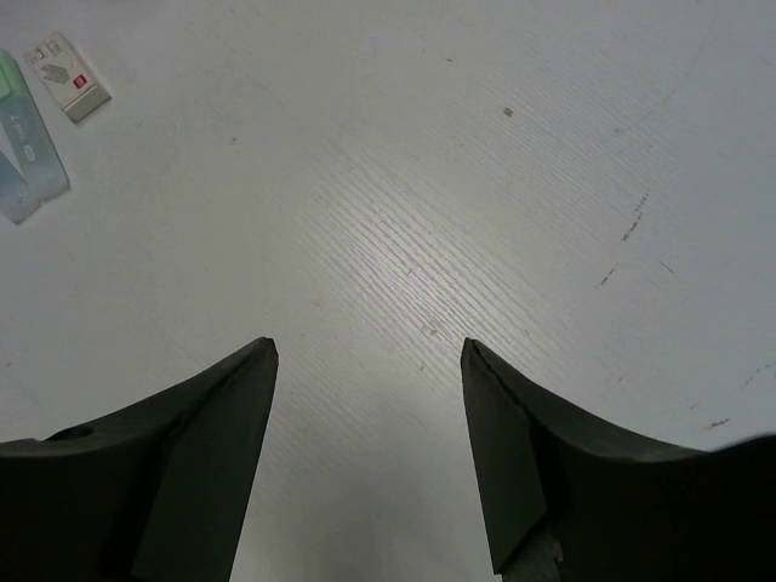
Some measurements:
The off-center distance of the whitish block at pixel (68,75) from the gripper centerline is twenty-two centimetres left.
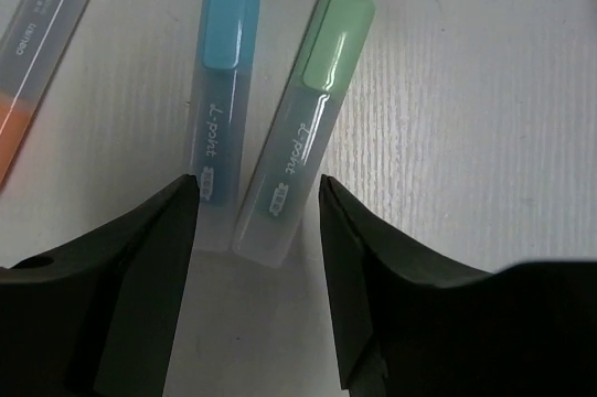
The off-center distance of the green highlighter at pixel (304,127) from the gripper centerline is two centimetres right.
